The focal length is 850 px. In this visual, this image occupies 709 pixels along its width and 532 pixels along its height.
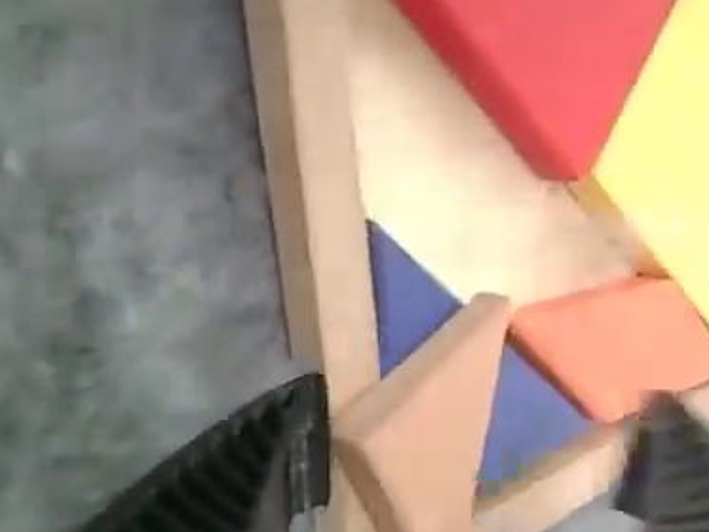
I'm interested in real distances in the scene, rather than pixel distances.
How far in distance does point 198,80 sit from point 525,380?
0.074 m

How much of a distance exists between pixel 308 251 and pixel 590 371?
6.7 cm

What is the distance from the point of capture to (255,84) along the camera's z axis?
0.117 metres

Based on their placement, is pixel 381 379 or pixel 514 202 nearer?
pixel 381 379

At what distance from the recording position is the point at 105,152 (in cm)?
10.6

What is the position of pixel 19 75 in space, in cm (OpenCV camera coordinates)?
(-3.8, -2.2, 9.9)

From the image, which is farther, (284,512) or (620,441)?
(620,441)

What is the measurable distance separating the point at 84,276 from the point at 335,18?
0.154ft

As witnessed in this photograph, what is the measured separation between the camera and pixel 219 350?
11.8cm

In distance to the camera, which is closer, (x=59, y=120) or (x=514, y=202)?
(x=59, y=120)

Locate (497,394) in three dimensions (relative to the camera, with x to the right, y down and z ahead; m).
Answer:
(0.024, 0.021, 0.141)

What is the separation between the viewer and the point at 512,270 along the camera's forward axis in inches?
5.92

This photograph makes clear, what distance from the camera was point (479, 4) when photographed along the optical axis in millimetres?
130

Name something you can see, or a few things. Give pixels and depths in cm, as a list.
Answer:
- tan triangle (419,449): 12.5 cm
- tray (270,97): 11.6 cm
- blue triangle (411,306): 13.0 cm
- yellow triangle (683,135): 16.9 cm

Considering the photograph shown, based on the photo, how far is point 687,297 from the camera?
0.575ft

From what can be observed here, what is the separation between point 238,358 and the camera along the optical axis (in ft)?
0.394

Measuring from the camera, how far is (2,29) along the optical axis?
0.321 feet

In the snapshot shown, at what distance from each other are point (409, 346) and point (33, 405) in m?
0.053
